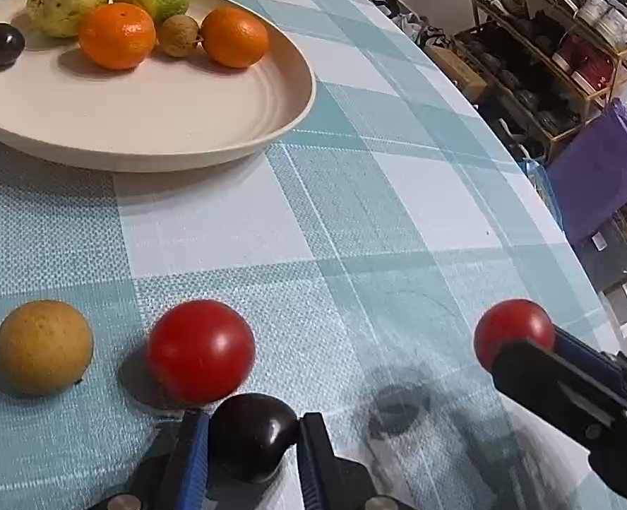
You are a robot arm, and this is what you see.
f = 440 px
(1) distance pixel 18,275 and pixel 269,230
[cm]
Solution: 10.7
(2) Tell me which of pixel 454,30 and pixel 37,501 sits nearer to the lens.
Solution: pixel 37,501
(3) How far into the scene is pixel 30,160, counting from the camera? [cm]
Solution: 15.8
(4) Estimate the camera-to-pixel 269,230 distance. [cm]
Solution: 19.3
